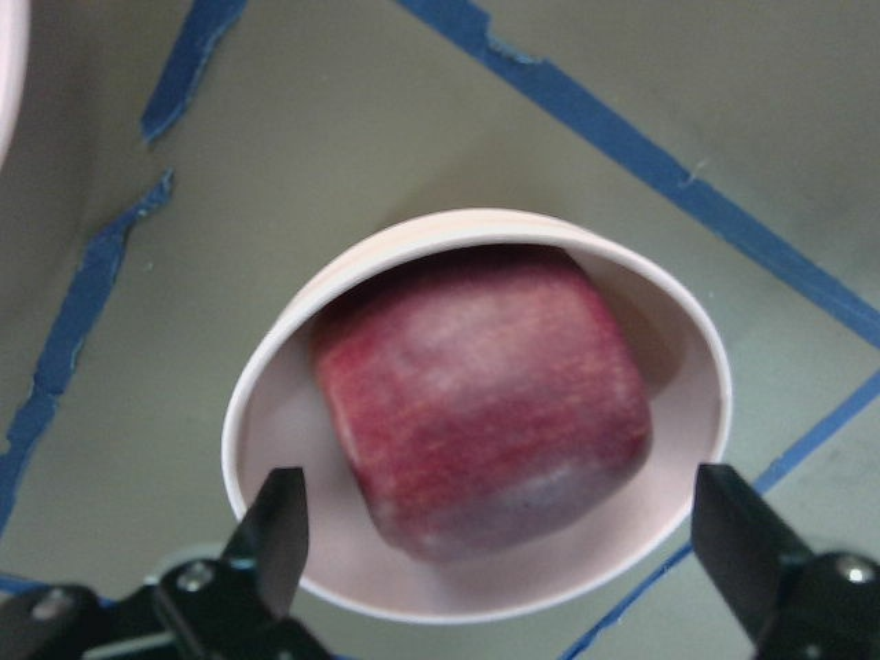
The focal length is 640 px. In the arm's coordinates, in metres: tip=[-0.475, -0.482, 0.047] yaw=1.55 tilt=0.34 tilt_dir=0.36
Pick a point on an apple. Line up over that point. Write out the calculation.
Apple: at (481, 384)
Where the gripper would land: (497, 483)
Error right in the image ~ -0.005 m
Error up in the image ~ 0.033 m
Image right, in the arm's axes = (cos(yaw), sin(yaw)) = (cos(1.55), sin(1.55)) = (0.021, 1.000)
Image up, in the arm's axes = (-sin(yaw), cos(yaw)) = (-1.000, 0.021)
Move = error right * image right + error up * image up = -0.005 * (0.021, 1.000) + 0.033 * (-1.000, 0.021) = (-0.033, -0.004) m
Target = tip + move = (-0.475, -0.482) + (-0.033, -0.004) = (-0.508, -0.486) m
Length of the move = sqrt((-0.033)**2 + (-0.004)**2) = 0.033 m
Lined up before moving (within 0.02 m)? 0.033 >= 0.02, so no
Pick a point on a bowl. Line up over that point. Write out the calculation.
Bowl: at (277, 425)
Where the gripper would land: (497, 483)
Error right in the image ~ -0.055 m
Error up in the image ~ 0.008 m
Image right, in the arm's axes = (cos(yaw), sin(yaw)) = (cos(1.55), sin(1.55)) = (0.021, 1.000)
Image up, in the arm's axes = (-sin(yaw), cos(yaw)) = (-1.000, 0.021)
Move = error right * image right + error up * image up = -0.055 * (0.021, 1.000) + 0.008 * (-1.000, 0.021) = (-0.009, -0.055) m
Target = tip + move = (-0.475, -0.482) + (-0.009, -0.055) = (-0.484, -0.537) m
Length of the move = sqrt((-0.009)**2 + (-0.055)**2) = 0.056 m
Lined up before moving (within 0.02 m)? 0.056 >= 0.02, so no
